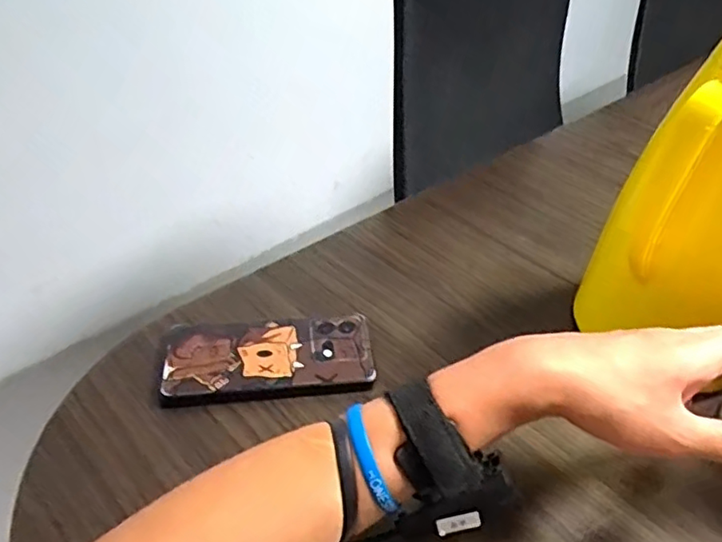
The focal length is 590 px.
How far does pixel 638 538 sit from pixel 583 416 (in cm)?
13.8

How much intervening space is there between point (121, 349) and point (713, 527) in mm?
446

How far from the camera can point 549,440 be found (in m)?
0.432

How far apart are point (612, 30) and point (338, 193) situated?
0.924m

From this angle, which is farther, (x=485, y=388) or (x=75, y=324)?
(x=75, y=324)

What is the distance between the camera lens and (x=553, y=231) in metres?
0.644

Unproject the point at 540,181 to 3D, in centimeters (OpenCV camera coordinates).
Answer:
(23.0, -11.4, 74.8)

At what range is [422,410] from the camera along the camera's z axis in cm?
29.7

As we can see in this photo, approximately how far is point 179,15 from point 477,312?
902mm

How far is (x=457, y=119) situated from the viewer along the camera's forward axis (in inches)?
31.58

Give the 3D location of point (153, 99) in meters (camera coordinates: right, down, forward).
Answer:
(-0.432, -0.358, 1.252)

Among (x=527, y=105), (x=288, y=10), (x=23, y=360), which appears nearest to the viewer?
(x=527, y=105)

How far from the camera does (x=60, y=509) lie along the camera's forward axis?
373 millimetres

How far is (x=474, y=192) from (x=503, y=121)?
249 millimetres

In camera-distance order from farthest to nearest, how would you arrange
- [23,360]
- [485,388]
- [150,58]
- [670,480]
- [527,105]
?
1. [23,360]
2. [150,58]
3. [527,105]
4. [670,480]
5. [485,388]

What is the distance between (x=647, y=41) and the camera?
1204 mm

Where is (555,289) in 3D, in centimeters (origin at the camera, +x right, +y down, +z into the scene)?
(18.6, 1.8, 55.7)

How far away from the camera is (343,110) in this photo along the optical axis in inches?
67.77

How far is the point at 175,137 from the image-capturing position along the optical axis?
1.409m

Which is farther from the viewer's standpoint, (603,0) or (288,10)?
(288,10)

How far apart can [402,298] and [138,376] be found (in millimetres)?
240

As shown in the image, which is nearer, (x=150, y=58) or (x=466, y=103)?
(x=466, y=103)

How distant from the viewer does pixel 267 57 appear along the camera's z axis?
145.0 centimetres
